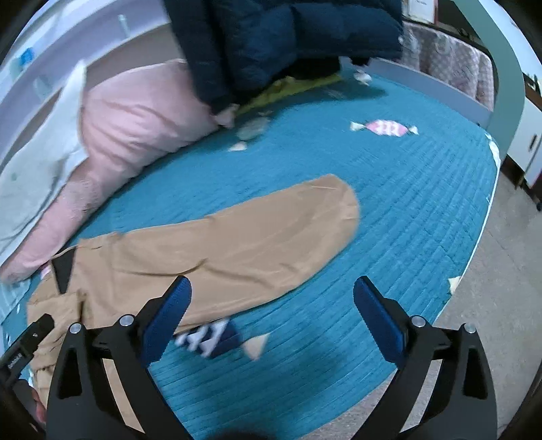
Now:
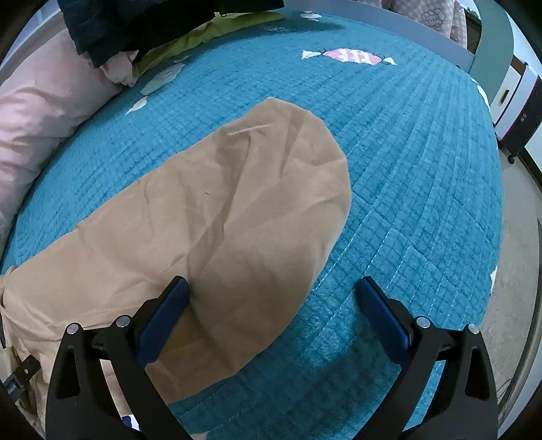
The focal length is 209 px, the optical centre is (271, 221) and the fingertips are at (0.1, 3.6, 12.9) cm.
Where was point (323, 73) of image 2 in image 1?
[362, 146]
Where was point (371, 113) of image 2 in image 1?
[385, 178]
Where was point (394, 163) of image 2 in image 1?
[389, 208]
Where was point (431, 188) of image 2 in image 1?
[410, 223]
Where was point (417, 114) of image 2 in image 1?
[418, 177]
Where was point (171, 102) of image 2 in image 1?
[265, 153]
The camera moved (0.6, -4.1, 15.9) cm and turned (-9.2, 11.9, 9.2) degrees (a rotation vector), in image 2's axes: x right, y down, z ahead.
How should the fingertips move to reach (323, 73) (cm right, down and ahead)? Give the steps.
Same point in image 1: (362, 146)
Lens distortion: too large to triangulate
Estimated depth ≈ 22.5 cm
Right of the camera ≈ 7.0 cm
Down from the camera ≈ -20.0 cm
Offset = (right, down, depth) − fingertips = (7.0, -20.0, 22.5) − (0.1, 3.6, 12.9) = (6.9, -23.6, 9.6) cm
If I closed now, would that point be between the fingertips? no
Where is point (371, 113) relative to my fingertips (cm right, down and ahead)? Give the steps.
Same point in image 1: (385, 178)
Lens distortion: large, but it has little effect on this depth
Corrected for the turn = (385, 178) rotated by (9.2, -11.9, -9.2) degrees = (328, 133)
Disparity in x = 328 − 371 = -43 px
Pixels from centre = 328 − 271 = 57 px
Depth = (focal length × move right − pixels from centre × move ahead) / disparity = (209 × 0.6 − 57 × 15.9) / (-43) = (125.4 − 906.3) / (-43) = -780.9 / (-43) = 18.2 cm
Right of the camera ≈ 10.6 cm
Down from the camera ≈ -11.4 cm
Offset = (right, down, depth) − fingertips = (10.6, -11.4, 18.2) − (0.1, 3.6, 12.9) = (10.5, -15.0, 5.3) cm
If I closed now, would that point be between the fingertips? no
